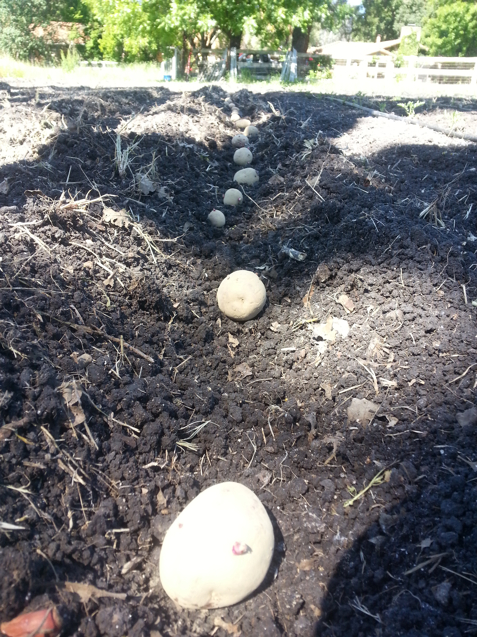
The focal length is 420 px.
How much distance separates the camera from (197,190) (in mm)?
4672

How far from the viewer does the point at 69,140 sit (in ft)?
13.8

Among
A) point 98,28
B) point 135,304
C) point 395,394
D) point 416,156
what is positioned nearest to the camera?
point 395,394

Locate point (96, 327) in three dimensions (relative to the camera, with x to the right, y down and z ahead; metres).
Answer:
(-0.92, 0.06, 2.75)

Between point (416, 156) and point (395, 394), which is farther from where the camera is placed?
point (416, 156)

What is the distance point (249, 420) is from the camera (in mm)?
2693

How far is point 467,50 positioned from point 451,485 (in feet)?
143

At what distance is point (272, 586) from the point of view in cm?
200

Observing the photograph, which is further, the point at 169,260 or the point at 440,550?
the point at 169,260

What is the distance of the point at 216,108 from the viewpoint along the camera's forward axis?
6.68 metres

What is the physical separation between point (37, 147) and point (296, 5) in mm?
16233

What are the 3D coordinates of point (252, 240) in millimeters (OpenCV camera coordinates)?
(132, -750, 4094)

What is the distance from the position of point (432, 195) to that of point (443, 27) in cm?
3966

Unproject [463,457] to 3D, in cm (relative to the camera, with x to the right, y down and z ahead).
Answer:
(111, 69, 210)

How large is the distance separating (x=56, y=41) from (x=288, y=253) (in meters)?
33.5

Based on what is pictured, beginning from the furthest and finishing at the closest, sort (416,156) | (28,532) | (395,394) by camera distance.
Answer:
(416,156) > (395,394) > (28,532)

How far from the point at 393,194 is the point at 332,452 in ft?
9.73

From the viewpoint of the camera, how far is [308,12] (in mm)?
15836

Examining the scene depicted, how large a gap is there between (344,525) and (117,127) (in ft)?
15.3

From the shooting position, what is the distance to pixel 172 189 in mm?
4480

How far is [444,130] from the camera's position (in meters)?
6.70

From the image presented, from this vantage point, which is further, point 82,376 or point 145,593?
point 82,376

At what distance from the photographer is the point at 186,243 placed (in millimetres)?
3883
